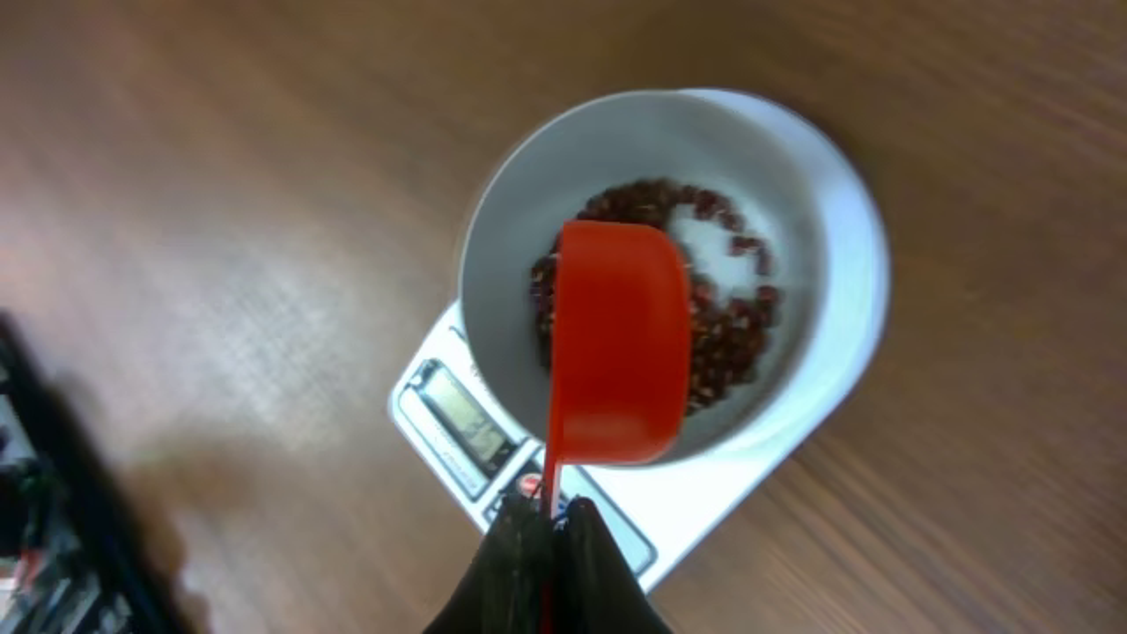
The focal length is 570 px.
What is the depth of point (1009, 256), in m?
0.21
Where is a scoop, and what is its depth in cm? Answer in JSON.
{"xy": [620, 335], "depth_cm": 9.8}
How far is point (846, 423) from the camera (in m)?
0.23
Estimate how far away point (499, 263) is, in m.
0.21
